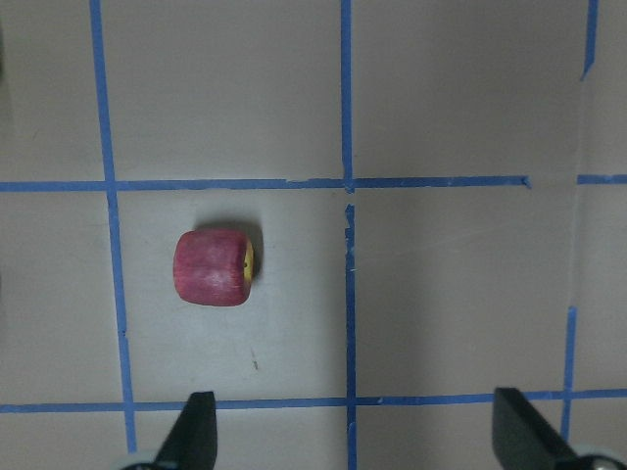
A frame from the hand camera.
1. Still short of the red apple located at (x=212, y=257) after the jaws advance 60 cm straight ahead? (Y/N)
N.
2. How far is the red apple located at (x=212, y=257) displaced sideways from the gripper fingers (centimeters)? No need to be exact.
11 cm to the left.
